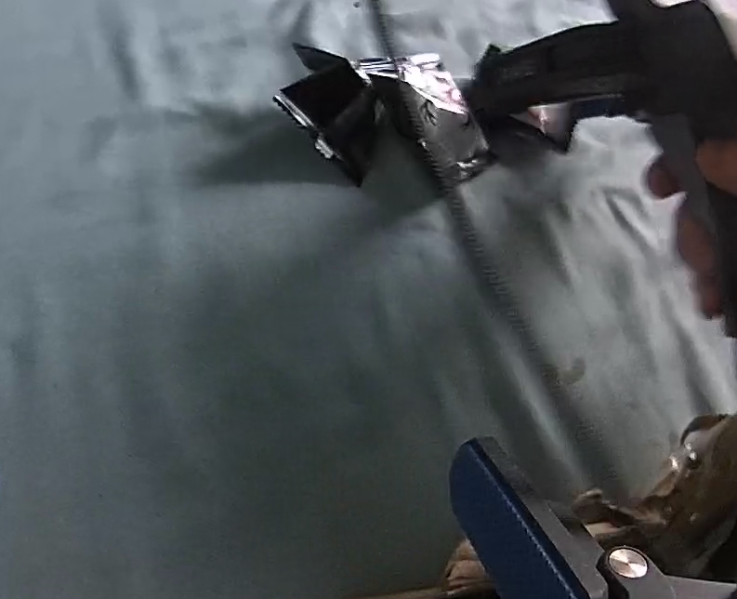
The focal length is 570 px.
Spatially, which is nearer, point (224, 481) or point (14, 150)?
point (224, 481)

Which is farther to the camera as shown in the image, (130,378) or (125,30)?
(125,30)

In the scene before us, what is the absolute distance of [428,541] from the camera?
0.647ft

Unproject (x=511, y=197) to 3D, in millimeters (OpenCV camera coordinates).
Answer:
(74, -50, 283)

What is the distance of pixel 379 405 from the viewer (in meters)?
0.217

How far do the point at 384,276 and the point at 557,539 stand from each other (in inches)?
6.59

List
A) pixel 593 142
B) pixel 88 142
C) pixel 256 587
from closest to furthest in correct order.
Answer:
pixel 256 587 < pixel 88 142 < pixel 593 142

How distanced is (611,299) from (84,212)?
0.251 metres

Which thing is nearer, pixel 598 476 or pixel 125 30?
pixel 598 476

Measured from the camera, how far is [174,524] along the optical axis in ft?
0.580

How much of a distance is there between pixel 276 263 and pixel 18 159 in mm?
135

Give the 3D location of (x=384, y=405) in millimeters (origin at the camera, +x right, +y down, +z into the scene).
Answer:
(7, 40, 217)

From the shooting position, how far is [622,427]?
24.0 cm

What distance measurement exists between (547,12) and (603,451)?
318mm

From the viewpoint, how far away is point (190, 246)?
227 mm

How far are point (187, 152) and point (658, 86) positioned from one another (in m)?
0.203

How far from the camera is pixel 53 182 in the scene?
226mm

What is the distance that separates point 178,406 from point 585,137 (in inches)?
10.67

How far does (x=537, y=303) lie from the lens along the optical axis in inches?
10.12

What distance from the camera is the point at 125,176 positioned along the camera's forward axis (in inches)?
9.32

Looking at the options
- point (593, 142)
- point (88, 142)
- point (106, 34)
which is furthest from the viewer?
point (593, 142)

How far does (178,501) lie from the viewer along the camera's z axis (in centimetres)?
18.1

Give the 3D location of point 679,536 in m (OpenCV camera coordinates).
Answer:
(0.095, 0.067, 0.140)
